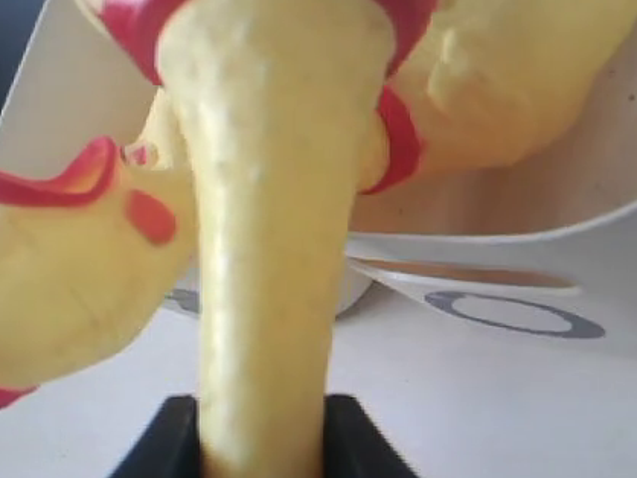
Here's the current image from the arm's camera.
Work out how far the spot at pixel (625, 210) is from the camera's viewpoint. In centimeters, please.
~16.9 centimeters
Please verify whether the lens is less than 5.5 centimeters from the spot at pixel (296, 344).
No
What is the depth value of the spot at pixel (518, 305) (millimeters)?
~242 millimeters
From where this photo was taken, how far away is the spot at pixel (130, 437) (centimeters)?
~44.8 centimeters
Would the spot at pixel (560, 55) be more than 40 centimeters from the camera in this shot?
No
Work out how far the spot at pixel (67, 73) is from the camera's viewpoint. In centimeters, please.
~41.2 centimeters
